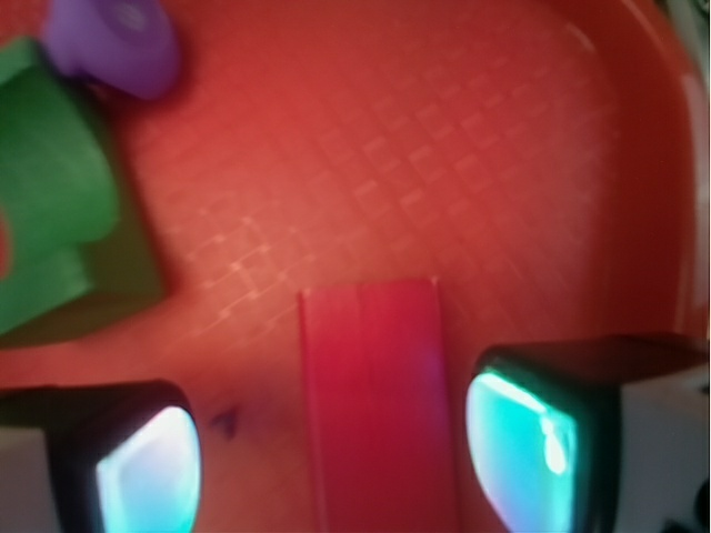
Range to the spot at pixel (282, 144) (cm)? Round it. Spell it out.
nine centimetres
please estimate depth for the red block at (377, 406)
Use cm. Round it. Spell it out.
seven centimetres
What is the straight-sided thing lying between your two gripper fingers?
A red rectangular block
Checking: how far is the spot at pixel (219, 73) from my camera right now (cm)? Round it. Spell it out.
ten centimetres
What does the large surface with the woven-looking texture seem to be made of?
Plastic
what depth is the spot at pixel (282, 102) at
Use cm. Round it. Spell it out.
nine centimetres
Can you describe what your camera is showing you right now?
I'm looking down at a red, textured tray with a raised rim. A red rectangular block lies between my gripper fingers, whose tips look shiny and bluish-green. Toward the upper left there is a chunky green object and a small rounded purple one.
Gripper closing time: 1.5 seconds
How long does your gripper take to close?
My gripper takes 1.5 seconds to close.
